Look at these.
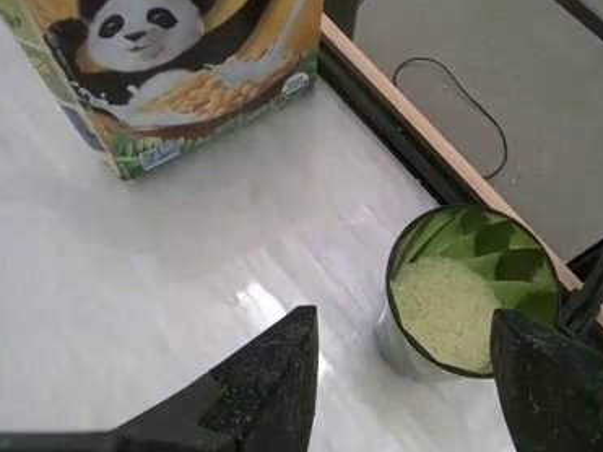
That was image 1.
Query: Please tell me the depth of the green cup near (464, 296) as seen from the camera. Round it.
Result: About 29 centimeters
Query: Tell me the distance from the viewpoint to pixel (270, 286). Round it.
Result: About 37 centimeters
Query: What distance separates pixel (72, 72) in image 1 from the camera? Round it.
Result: About 28 centimeters
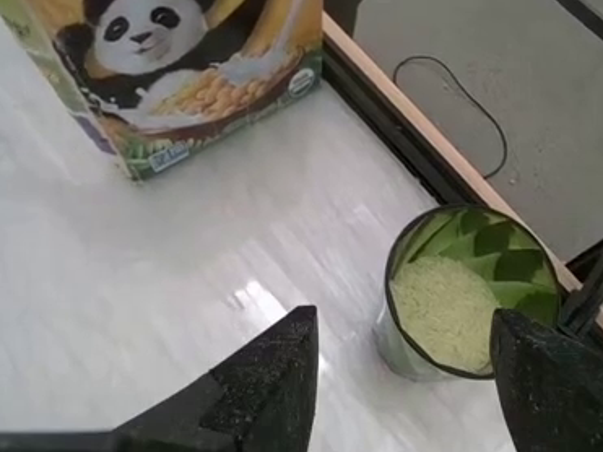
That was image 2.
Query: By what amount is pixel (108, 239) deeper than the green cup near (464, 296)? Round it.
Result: About 9 centimeters
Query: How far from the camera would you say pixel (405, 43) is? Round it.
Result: About 154 centimeters
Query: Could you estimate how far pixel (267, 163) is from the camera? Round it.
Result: About 41 centimeters
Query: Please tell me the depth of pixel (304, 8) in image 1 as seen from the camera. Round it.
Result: About 34 centimeters
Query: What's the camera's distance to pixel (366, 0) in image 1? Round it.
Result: About 161 centimeters
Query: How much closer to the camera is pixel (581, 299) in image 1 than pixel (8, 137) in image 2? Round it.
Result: 9 centimeters
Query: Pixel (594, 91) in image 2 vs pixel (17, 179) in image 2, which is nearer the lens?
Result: Pixel (17, 179) in image 2
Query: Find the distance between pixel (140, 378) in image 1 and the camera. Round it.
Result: About 34 centimeters
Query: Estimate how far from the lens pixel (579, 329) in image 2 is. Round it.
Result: About 31 centimeters
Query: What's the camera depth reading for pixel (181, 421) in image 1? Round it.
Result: About 6 centimeters
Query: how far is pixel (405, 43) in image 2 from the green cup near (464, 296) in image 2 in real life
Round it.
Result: About 139 centimeters
